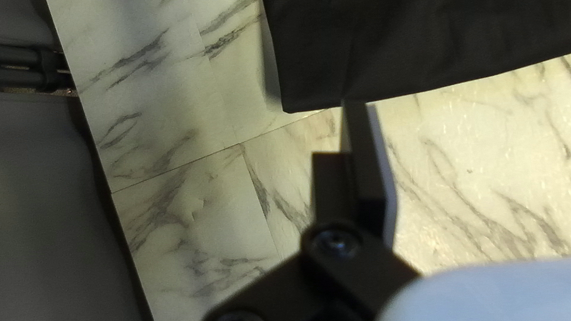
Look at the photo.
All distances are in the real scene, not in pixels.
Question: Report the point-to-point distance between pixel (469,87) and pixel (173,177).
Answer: about 0.305 metres

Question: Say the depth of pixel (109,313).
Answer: about 0.618 metres

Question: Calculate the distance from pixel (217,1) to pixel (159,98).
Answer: about 0.117 metres

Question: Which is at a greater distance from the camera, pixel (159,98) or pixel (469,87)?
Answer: pixel (159,98)

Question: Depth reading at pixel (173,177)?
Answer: about 0.633 metres

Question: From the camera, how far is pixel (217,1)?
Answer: about 0.605 metres

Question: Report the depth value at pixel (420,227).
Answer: about 0.560 metres

